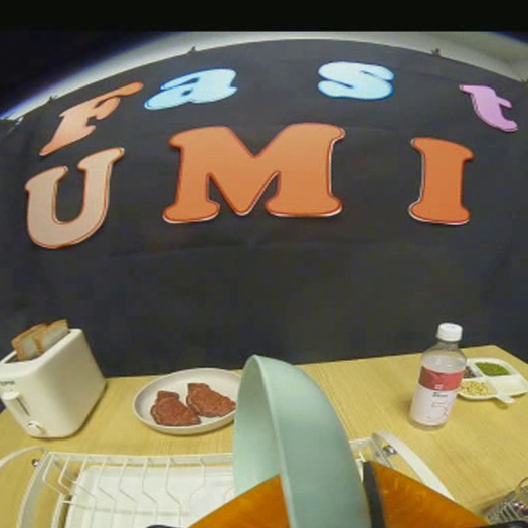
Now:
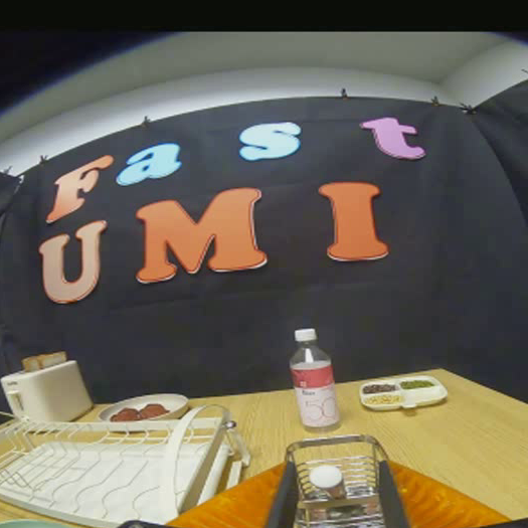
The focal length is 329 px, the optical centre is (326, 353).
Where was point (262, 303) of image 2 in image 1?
[323, 258]
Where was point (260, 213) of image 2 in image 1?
[340, 155]
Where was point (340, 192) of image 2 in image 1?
[433, 148]
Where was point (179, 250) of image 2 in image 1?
[227, 186]
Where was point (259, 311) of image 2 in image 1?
[318, 267]
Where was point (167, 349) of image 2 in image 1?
[200, 308]
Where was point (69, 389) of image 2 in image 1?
[80, 373]
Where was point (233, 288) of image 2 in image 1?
[292, 237]
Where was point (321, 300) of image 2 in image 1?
[390, 261]
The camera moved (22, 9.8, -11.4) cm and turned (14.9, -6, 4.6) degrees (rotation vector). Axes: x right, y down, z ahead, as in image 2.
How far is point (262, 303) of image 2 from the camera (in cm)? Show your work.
In image 1: (323, 258)
Lens distortion: too large to triangulate
Depth ~ 79.0 cm
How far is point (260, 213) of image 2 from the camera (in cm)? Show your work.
In image 1: (340, 155)
Lens distortion: too large to triangulate
Depth ~ 75.2 cm
